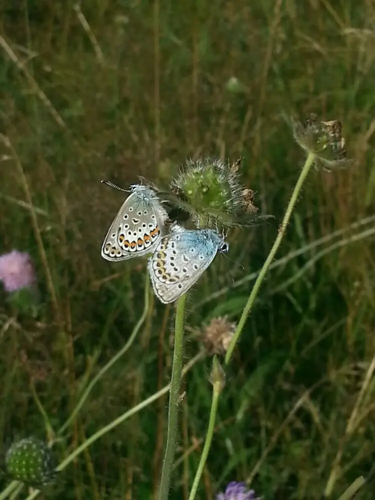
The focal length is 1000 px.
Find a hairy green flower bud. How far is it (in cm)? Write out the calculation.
Pixel: (213, 194)
Edges: (175, 178), (266, 217)
Size in the image = sqrt((266 - 175)**2 + (217 - 178)**2) = 99 px
Actual size ~ 2.0 cm
Depth = focal length * actual size / size in the image = 1000 * 2.0 / 99 = 20.2 cm
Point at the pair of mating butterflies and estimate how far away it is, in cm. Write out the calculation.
Pixel: (160, 242)
Edges: (106, 182), (201, 273)
Size in the image = sqrt((201 - 106)**2 + (273 - 182)**2) = 132 px
Actual size ~ 2.6 cm
Depth = focal length * actual size / size in the image = 1000 * 2.6 / 132 = 19.7 cm
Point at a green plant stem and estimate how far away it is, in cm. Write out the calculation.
Pixel: (270, 255)
Edges: (226, 364), (312, 153)
Size in the image = sqrt((312 - 226)**2 + (364 - 153)**2) = 228 px
Actual size ~ 4.8 cm
Depth = focal length * actual size / size in the image = 1000 * 4.8 / 228 = 21.1 cm
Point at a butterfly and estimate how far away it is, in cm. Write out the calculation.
Pixel: (182, 260)
Edges: (153, 290), (212, 230)
Size in the image = sqrt((212 - 153)**2 + (290 - 230)**2) = 84 px
Actual size ~ 1.6 cm
Depth = focal length * actual size / size in the image = 1000 * 1.6 / 84 = 19.0 cm
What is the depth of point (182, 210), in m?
0.201
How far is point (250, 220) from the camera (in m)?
0.205
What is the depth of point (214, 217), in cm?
20.2
